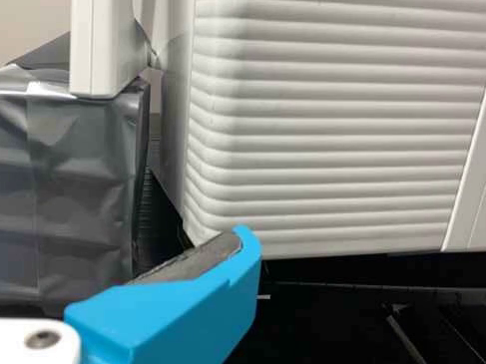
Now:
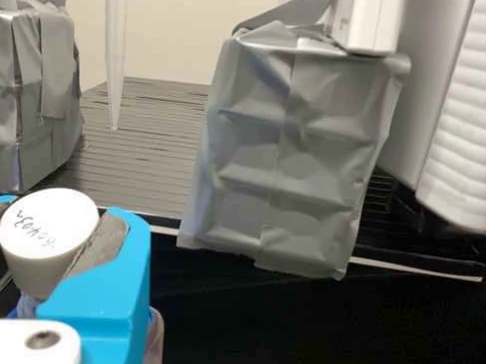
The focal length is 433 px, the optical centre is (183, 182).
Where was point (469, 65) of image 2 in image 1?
[196, 102]
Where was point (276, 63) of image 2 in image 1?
[9, 108]
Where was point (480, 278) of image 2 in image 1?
[269, 295]
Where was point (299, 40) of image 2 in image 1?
[31, 83]
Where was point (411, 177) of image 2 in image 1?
[180, 207]
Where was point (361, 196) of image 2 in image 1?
[127, 234]
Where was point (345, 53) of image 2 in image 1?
[74, 96]
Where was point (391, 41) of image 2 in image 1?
[107, 85]
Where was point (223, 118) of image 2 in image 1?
out of view
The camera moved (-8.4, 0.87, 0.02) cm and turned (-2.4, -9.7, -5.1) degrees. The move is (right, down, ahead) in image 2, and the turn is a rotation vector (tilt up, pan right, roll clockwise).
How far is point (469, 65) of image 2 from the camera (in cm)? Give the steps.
Match in image 1: (196, 102)
Lens distortion: too large to triangulate
Depth ≈ 19.6 cm
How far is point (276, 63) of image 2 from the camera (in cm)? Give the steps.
Match in image 1: (9, 108)
Lens distortion: small
Corrected for the turn = (9, 108) rotated by (2.4, 9.7, 5.1) degrees = (96, 82)
Parallax in x = 96 - 276 = -180 px
Pixels from centre = 96 - 183 = -87 px
Depth = (focal length · move right - pixels from centre · move ahead) / parallax = (433 · (-8.4) - (-87) · 0.02) / (-180) = (-3637.2 - (-1.74)) / (-180) = -3635.46 / (-180) = 20.2 cm
